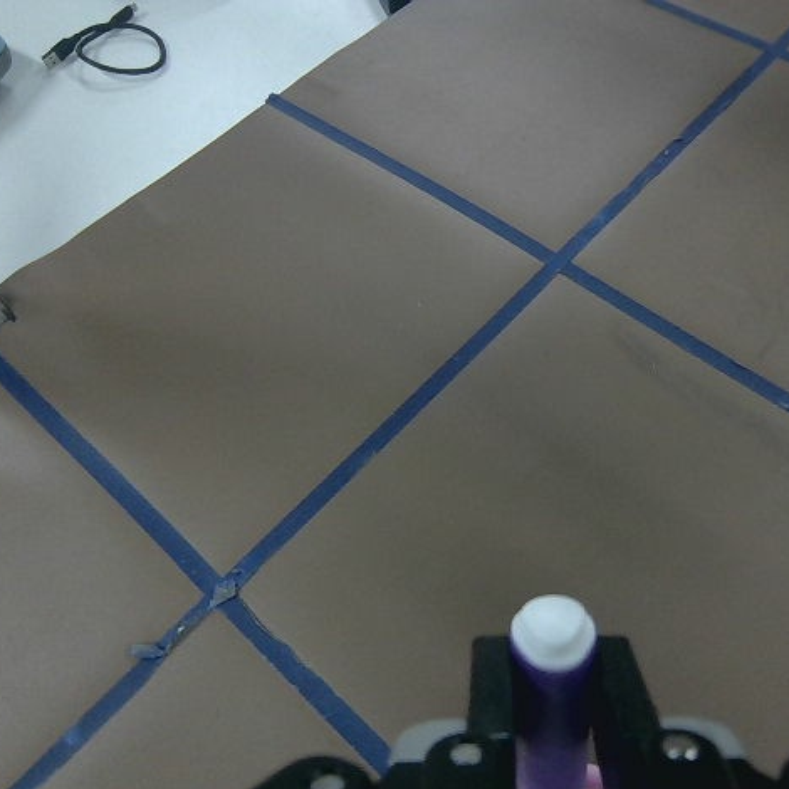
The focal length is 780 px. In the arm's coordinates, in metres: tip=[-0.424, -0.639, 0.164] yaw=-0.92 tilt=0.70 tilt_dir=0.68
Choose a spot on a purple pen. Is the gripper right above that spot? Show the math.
Purple pen: at (554, 633)
Where the gripper would land: (550, 685)
Gap right in the image ≈ 0.000 m
Gap up in the image ≈ 0.004 m
Image right, in the arm's axes = (cos(yaw), sin(yaw)) = (cos(-0.92), sin(-0.92)) = (0.606, -0.796)
Image up, in the arm's axes = (-sin(yaw), cos(yaw)) = (0.796, 0.606)
Move = gap right × image right + gap up × image up = 0.000 × (0.606, -0.796) + 0.004 × (0.796, 0.606) = (0.003, 0.002) m
Goal = tip + move = (-0.424, -0.639) + (0.003, 0.002) = (-0.421, -0.637) m
Length of the move = √(0.003² + 0.002²) = 0.004 m
Lined up (within 0.02 m)? 0.004 < 0.02, so yes
